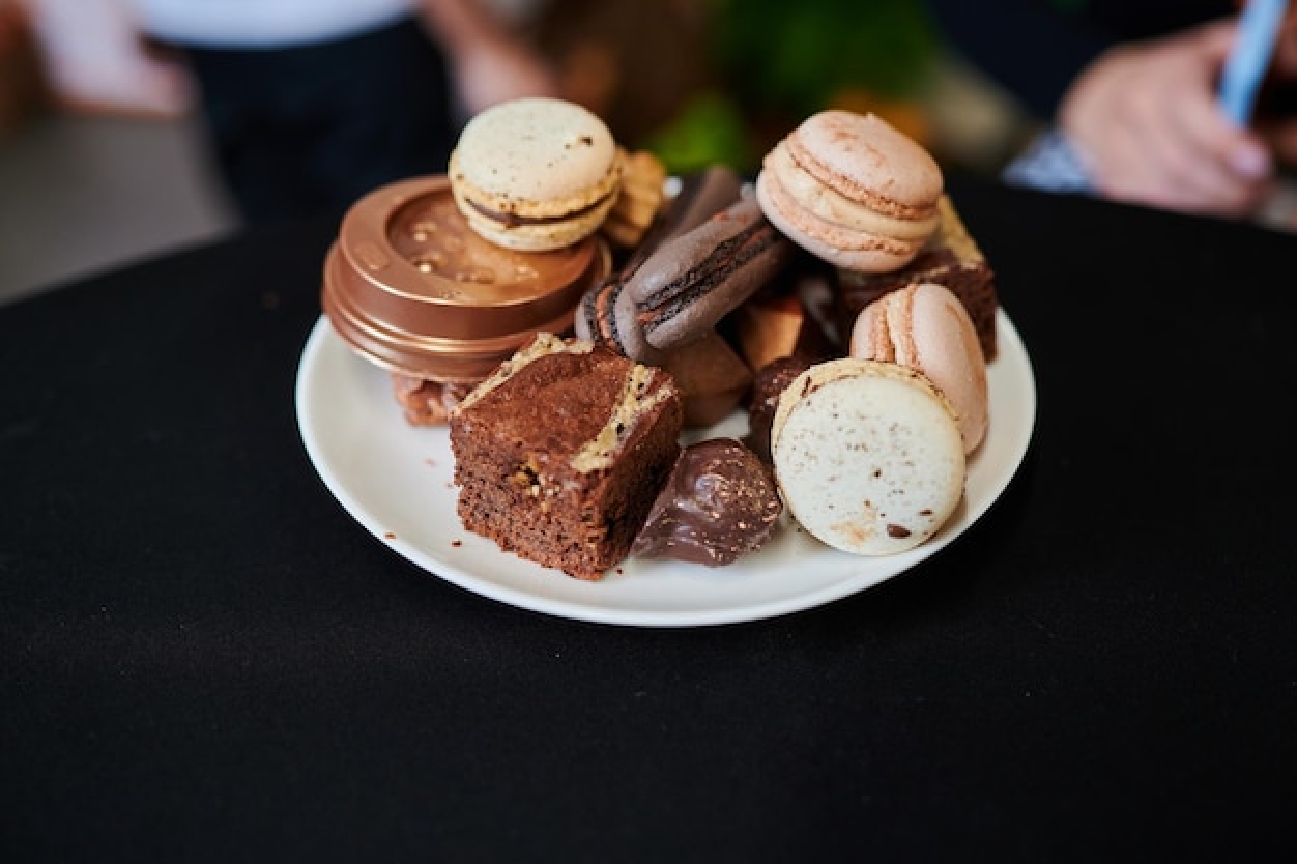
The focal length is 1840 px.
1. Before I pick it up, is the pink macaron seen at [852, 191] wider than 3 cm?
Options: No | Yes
Yes
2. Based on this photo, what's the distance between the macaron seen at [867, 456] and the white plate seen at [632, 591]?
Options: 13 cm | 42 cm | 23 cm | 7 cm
7 cm
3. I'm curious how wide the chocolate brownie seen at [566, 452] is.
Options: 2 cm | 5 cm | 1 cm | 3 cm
5 cm
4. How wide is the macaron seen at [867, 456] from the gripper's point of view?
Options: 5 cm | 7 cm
5 cm
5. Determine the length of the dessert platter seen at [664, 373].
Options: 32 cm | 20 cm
20 cm
